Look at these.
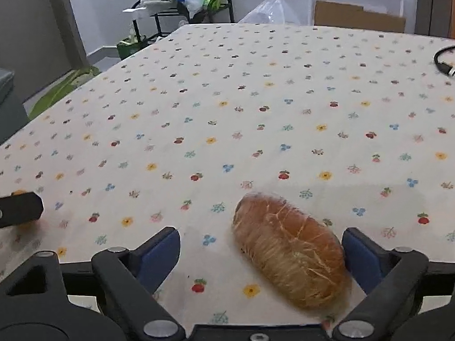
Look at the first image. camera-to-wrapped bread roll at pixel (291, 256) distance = 14.5 centimeters
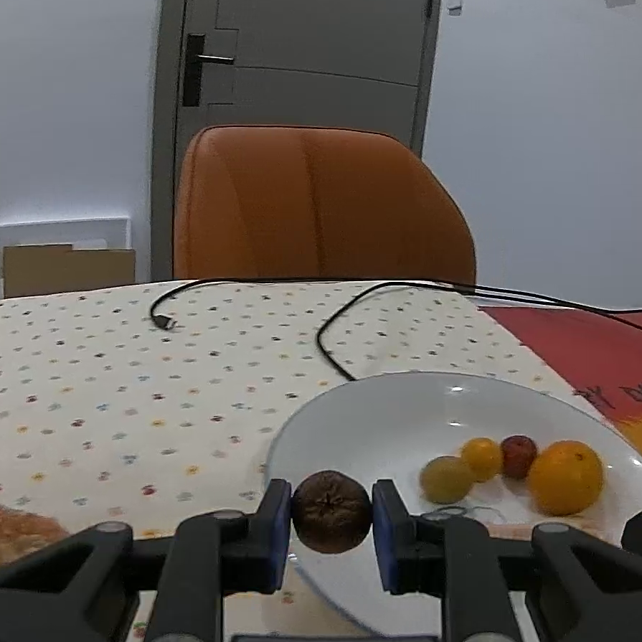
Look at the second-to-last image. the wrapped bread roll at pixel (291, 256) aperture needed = 3.8 centimeters
